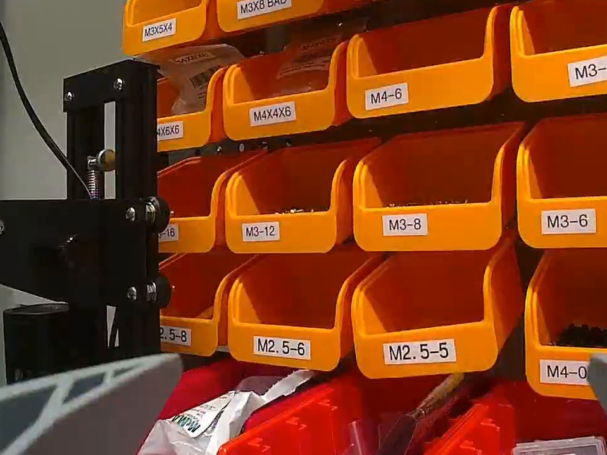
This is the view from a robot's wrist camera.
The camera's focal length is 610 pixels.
Input: 20 cm of clearance, enough for the yellow labelled bins? Reply YES or NO.
Output: YES
Input: Estimate depth: the yellow labelled bins. In cm, please.
Output: 40.3
